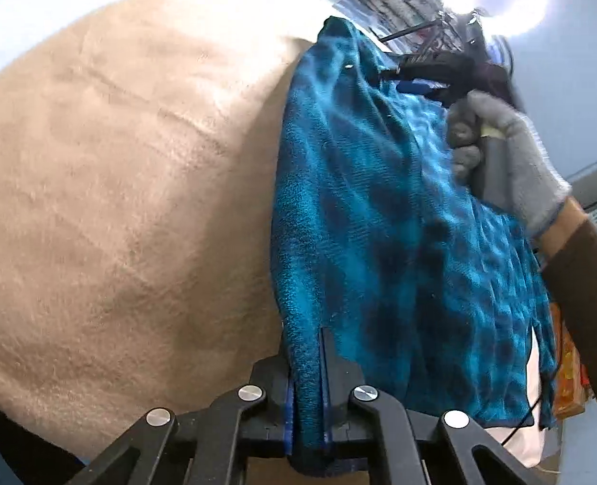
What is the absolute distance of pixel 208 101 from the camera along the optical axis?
0.20 metres

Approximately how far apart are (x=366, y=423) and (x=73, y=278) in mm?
135

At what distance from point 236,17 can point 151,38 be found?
131 mm

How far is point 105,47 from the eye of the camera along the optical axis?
16.3cm

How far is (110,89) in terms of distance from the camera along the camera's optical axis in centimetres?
15.4

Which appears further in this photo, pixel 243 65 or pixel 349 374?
pixel 243 65

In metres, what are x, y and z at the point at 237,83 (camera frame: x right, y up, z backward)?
(-0.053, 0.137, -0.224)

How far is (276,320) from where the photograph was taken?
16.0 cm

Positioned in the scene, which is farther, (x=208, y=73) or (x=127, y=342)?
(x=208, y=73)

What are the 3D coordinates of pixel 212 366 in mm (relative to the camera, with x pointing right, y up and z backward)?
(-42, -60, -132)

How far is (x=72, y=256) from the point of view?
4.37 inches

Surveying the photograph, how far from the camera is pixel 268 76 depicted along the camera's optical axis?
249mm

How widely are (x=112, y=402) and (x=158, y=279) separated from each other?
0.213ft

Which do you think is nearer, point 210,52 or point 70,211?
point 70,211

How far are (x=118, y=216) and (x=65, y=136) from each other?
0.223 feet

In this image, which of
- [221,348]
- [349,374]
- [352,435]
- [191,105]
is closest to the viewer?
[352,435]

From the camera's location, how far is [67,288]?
0.10m

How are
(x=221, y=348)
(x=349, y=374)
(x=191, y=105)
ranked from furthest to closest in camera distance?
(x=191, y=105) → (x=221, y=348) → (x=349, y=374)

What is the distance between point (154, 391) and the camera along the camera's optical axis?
11.1 centimetres

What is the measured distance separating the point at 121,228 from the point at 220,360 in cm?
8.4

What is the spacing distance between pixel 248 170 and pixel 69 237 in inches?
4.71

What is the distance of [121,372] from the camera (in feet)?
0.35

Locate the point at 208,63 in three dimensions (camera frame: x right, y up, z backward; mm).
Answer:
(-78, 157, -216)
